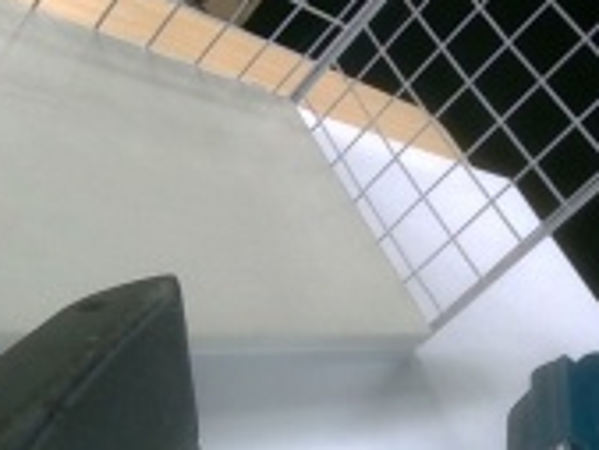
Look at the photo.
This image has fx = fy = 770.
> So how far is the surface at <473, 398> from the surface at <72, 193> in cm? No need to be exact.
20 cm.
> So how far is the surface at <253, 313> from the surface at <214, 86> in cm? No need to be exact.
13 cm.
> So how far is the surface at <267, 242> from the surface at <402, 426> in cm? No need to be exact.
9 cm.
